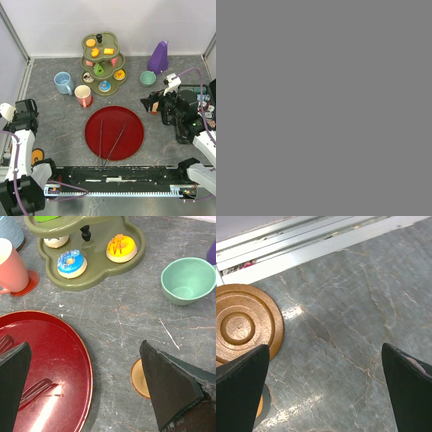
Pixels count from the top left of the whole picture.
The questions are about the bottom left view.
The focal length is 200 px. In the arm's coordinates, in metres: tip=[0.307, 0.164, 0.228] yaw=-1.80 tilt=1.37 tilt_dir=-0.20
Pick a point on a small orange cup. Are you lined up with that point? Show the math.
Small orange cup: at (137, 378)
Spot straight below the gripper: (108, 390)
Offset right in the image ≈ 0.049 m
Offset up in the image ≈ 0.007 m
Image right, in the arm's axes = (cos(yaw), sin(yaw)) = (cos(-1.80), sin(-1.80)) = (-0.227, -0.974)
Image up, in the arm's axes = (-sin(yaw), cos(yaw)) = (0.974, -0.227)
Move = offset right × image right + offset up × image up = 0.049 × (-0.227, -0.974) + 0.007 × (0.974, -0.227) = (-0.004, -0.049) m
Goal = tip + move = (0.307, 0.164) + (-0.004, -0.049) = (0.303, 0.115) m
Length of the move = √((-0.004)² + (-0.049)²) = 0.049 m
Lined up (within 0.02 m)? 0.049 ≥ 0.02, so no
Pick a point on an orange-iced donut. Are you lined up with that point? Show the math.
Orange-iced donut: at (120, 247)
Spot straight below the gripper: (108, 390)
Offset right in the image ≈ 0.048 m
Offset up in the image ≈ 0.298 m
Image right, in the arm's axes = (cos(yaw), sin(yaw)) = (cos(-1.80), sin(-1.80)) = (-0.227, -0.974)
Image up, in the arm's axes = (-sin(yaw), cos(yaw)) = (0.974, -0.227)
Move = offset right × image right + offset up × image up = 0.048 × (-0.227, -0.974) + 0.298 × (0.974, -0.227) = (0.279, -0.114) m
Goal = tip + move = (0.307, 0.164) + (0.279, -0.114) = (0.586, 0.050) m
Length of the move = √(0.279² + (-0.114)²) = 0.301 m
Lined up (within 0.02 m)? 0.301 ≥ 0.02, so no
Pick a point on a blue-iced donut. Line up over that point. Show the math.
Blue-iced donut: at (69, 262)
Spot straight below the gripper: (108, 390)
Offset right in the image ≈ -0.071 m
Offset up in the image ≈ 0.278 m
Image right, in the arm's axes = (cos(yaw), sin(yaw)) = (cos(-1.80), sin(-1.80)) = (-0.227, -0.974)
Image up, in the arm's axes = (-sin(yaw), cos(yaw)) = (0.974, -0.227)
Move = offset right × image right + offset up × image up = -0.071 × (-0.227, -0.974) + 0.278 × (0.974, -0.227) = (0.287, 0.006) m
Goal = tip + move = (0.307, 0.164) + (0.287, 0.006) = (0.594, 0.170) m
Length of the move = √(0.287² + 0.006²) = 0.287 m
Lined up to begin with (within 0.02 m)? 0.287 ≥ 0.02, so no
